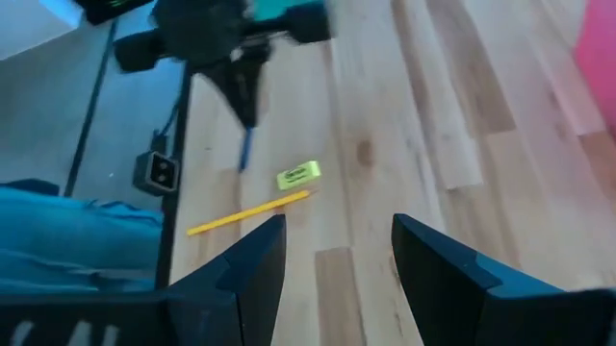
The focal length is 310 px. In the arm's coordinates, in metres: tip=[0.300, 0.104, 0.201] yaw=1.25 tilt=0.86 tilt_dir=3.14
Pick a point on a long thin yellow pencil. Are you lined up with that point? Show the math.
Long thin yellow pencil: pixel (272, 205)
Going straight down, the gripper lands at: (403, 287)
Error right in the picture ≈ -0.135 m
Error up in the picture ≈ 0.091 m
Picture right, in the arm's axes = (cos(yaw), sin(yaw)) = (cos(1.25), sin(1.25)) = (0.315, 0.949)
Picture up, in the arm's axes = (-sin(yaw), cos(yaw)) = (-0.949, 0.315)
Move = error right * picture right + error up * picture up = -0.135 * (0.315, 0.949) + 0.091 * (-0.949, 0.315) = (-0.129, -0.099) m
Goal = tip + move = (0.300, 0.104) + (-0.129, -0.099) = (0.171, 0.005) m
Length of the move = sqrt((-0.129)^2 + (-0.099)^2) = 0.163 m
Lined up (within 0.02 m)? 0.163 >= 0.02, so no
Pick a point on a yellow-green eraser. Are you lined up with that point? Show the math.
Yellow-green eraser: pixel (304, 173)
Going straight down, the gripper lands at: (403, 287)
Error right in the picture ≈ -0.097 m
Error up in the picture ≈ 0.127 m
Picture right, in the arm's axes = (cos(yaw), sin(yaw)) = (cos(1.25), sin(1.25)) = (0.315, 0.949)
Picture up, in the arm's axes = (-sin(yaw), cos(yaw)) = (-0.949, 0.315)
Move = error right * picture right + error up * picture up = -0.097 * (0.315, 0.949) + 0.127 * (-0.949, 0.315) = (-0.151, -0.052) m
Goal = tip + move = (0.300, 0.104) + (-0.151, -0.052) = (0.149, 0.052) m
Length of the move = sqrt((-0.151)^2 + (-0.052)^2) = 0.160 m
Lined up (within 0.02 m)? 0.160 >= 0.02, so no
